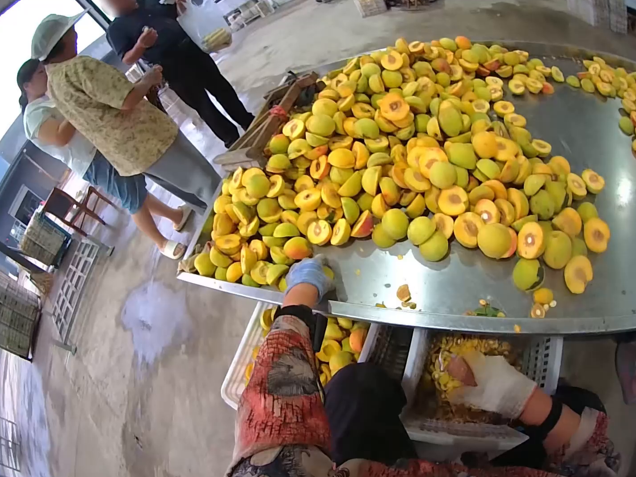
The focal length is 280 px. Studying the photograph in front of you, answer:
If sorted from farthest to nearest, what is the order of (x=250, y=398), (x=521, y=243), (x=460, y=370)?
1. (x=521, y=243)
2. (x=460, y=370)
3. (x=250, y=398)

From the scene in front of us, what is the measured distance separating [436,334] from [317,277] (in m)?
0.49

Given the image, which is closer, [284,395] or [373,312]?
[284,395]

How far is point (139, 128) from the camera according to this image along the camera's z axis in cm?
76.9

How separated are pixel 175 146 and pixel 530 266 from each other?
1.21 metres

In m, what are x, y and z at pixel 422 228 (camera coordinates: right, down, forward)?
(0.196, -0.019, 0.489)

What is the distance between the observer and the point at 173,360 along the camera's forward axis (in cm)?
115.8

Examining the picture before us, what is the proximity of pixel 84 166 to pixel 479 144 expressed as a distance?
165.5cm

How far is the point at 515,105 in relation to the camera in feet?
1.97

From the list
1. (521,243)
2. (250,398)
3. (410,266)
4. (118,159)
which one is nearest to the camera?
(250,398)

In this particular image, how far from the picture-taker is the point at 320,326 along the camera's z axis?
0.46 meters

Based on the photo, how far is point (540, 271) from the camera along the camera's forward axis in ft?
1.19

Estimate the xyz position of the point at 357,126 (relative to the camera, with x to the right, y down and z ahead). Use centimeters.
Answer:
(9.8, -26.9, 61.9)

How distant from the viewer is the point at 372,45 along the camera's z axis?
202.2cm

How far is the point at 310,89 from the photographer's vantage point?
70.5cm

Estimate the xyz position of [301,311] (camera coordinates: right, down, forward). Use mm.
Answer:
(-25, 114, 420)

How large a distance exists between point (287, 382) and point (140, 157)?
940 millimetres

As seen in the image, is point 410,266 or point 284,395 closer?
point 284,395

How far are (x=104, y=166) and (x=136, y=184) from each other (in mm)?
220

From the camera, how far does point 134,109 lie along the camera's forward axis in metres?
0.74

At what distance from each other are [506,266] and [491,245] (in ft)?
0.21

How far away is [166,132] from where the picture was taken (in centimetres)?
86.9
